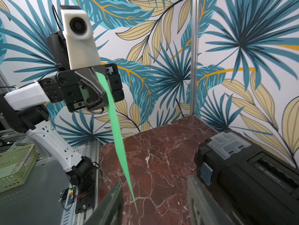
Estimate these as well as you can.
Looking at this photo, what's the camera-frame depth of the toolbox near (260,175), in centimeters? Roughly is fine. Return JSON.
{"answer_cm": 35}
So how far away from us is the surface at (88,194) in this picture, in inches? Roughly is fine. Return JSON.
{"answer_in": 22}
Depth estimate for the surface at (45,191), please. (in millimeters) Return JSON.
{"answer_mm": 604}
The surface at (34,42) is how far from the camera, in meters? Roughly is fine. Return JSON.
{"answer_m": 0.57}
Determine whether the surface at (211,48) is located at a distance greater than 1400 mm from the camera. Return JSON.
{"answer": false}
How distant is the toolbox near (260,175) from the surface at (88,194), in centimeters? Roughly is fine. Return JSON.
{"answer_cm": 63}
